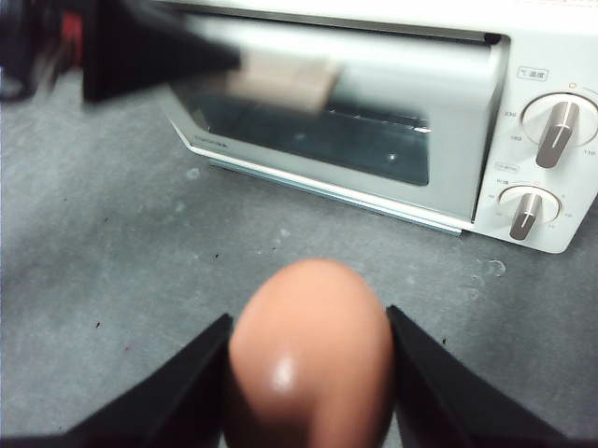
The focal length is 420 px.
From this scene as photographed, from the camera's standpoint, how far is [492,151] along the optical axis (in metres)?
0.258

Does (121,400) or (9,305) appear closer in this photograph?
(121,400)

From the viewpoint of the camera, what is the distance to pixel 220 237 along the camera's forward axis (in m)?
0.417

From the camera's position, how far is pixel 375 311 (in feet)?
0.331

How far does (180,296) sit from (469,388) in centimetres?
34.4

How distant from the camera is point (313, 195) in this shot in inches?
16.65

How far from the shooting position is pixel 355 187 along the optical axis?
1.215 feet

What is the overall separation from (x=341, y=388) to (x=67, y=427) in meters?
0.350

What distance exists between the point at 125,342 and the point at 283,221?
0.582 feet

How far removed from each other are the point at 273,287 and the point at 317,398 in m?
0.029

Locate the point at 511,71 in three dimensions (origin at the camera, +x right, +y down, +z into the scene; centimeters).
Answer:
(10.2, -7.5, 21.0)

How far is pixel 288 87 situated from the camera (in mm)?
233

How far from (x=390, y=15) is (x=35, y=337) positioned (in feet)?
1.326

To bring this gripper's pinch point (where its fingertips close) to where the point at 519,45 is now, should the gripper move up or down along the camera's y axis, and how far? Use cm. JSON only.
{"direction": "up", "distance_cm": 11.3}

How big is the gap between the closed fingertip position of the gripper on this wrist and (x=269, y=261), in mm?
268

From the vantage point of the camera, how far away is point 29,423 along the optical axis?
34.8 cm

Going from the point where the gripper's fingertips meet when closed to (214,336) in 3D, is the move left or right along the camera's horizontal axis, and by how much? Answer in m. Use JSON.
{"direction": "left", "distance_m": 0.023}

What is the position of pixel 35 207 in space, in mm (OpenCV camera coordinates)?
(-315, -18, 493)

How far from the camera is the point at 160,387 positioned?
0.263 ft

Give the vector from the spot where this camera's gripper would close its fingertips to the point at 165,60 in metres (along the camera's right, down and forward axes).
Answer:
(-0.075, -0.115, 0.099)

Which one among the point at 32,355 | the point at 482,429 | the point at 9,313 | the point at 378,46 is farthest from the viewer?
the point at 9,313

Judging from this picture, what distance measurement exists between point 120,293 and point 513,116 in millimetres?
360

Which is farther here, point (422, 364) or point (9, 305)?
point (9, 305)

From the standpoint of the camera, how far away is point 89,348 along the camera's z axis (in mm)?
376

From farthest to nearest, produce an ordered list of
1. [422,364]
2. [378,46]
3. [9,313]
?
[9,313] > [378,46] > [422,364]

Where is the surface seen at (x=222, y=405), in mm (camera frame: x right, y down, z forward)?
(-19, 42, 98)
